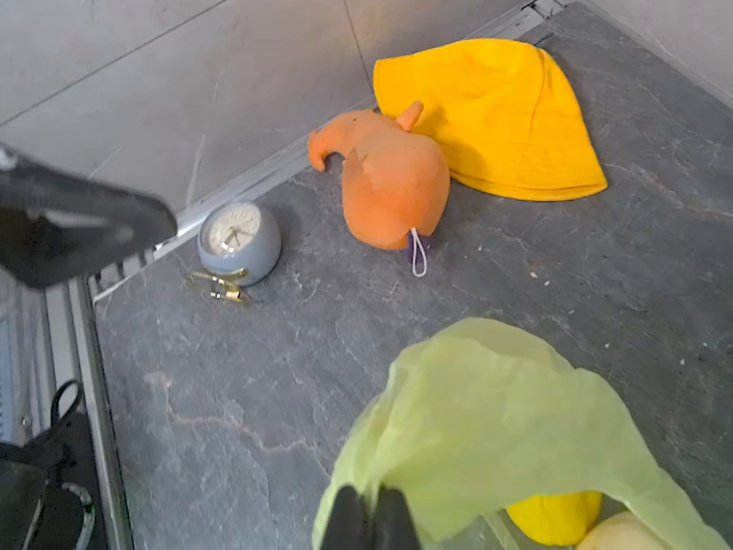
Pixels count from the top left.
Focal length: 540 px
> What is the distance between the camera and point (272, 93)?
Approximately 650 mm
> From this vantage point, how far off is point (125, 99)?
Approximately 571 mm
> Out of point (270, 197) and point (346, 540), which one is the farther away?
Point (270, 197)
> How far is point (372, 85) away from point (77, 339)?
Approximately 457 mm
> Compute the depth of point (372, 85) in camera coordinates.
Approximately 711 mm
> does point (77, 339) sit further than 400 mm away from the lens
Yep
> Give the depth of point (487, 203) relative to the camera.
Approximately 560 mm
